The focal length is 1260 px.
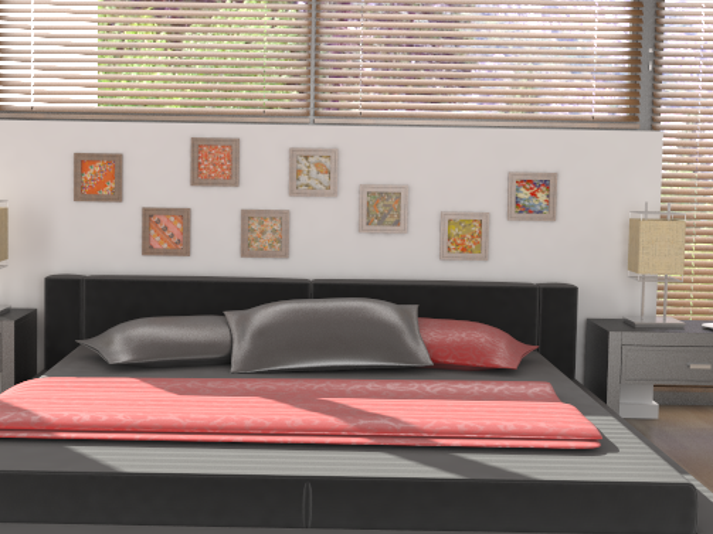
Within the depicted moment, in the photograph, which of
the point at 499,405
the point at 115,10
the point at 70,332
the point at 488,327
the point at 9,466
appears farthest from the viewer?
the point at 115,10

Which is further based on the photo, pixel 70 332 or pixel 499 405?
pixel 70 332

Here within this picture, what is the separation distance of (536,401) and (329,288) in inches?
55.7

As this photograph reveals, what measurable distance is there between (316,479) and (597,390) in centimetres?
231

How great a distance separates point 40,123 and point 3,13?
64 cm

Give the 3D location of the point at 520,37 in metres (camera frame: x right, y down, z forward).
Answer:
(0.71, -0.99, 5.45)

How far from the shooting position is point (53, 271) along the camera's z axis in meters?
5.20

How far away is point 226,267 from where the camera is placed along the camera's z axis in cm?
523

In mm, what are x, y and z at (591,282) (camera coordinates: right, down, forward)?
(979, 65, 5285)

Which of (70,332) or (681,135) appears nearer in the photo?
(70,332)

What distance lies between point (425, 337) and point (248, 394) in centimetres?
98

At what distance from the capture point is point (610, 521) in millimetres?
3005

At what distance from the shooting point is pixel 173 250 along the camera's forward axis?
17.1ft

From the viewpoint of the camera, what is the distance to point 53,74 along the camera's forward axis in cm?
542

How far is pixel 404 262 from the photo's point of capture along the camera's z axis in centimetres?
525

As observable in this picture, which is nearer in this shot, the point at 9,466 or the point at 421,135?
the point at 9,466

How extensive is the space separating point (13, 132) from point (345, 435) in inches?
98.3

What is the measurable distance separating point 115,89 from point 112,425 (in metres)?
2.52

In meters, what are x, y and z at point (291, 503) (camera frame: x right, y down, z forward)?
(-0.15, 0.56, 2.97)

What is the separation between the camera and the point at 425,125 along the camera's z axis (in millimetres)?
5512

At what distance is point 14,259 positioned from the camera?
17.0 feet

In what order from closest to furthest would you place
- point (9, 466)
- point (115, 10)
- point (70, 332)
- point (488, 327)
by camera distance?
point (9, 466) → point (488, 327) → point (70, 332) → point (115, 10)

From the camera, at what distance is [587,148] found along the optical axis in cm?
524
